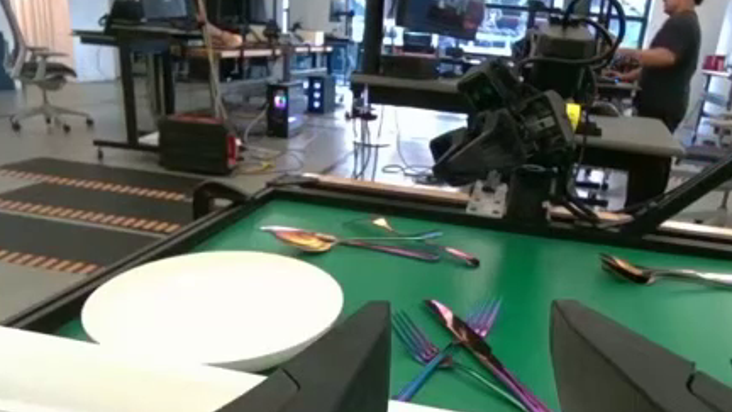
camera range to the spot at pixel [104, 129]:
541 cm
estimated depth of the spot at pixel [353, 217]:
77 cm
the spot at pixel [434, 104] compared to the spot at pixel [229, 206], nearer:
The spot at pixel [229, 206]
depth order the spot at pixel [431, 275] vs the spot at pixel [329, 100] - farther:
The spot at pixel [329, 100]
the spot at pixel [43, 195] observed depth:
375 cm
